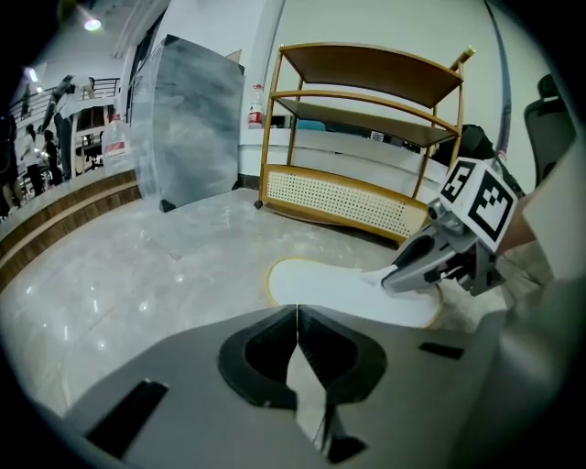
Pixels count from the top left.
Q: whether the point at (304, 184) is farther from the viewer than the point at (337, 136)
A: no
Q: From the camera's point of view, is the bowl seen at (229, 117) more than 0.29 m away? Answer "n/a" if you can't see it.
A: n/a
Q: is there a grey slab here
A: yes
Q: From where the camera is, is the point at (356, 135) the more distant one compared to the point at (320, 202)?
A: yes
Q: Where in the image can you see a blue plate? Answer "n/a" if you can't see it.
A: n/a
